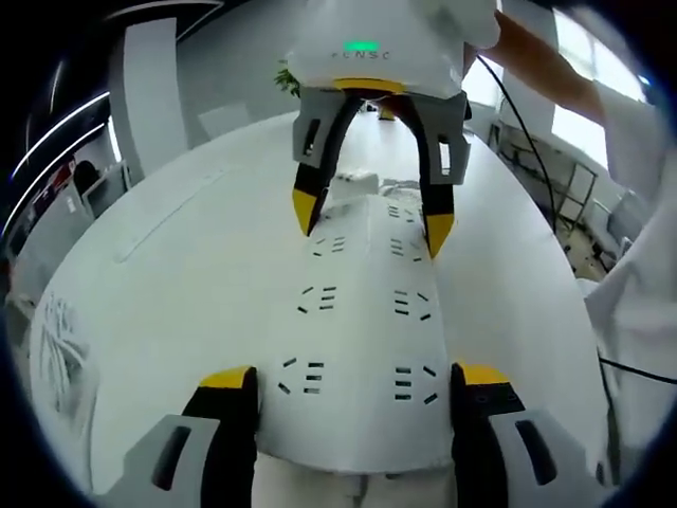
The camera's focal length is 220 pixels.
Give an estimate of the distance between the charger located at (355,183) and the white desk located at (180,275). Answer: 20.9 cm
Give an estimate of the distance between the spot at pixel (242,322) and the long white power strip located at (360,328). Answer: 9.4 cm
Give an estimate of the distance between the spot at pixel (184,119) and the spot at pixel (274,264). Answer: 275.4 cm
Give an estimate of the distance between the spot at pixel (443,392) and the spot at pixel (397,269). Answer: 8.0 cm
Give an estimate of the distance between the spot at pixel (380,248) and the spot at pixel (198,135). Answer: 279.6 cm
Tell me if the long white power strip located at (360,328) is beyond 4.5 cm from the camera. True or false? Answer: true
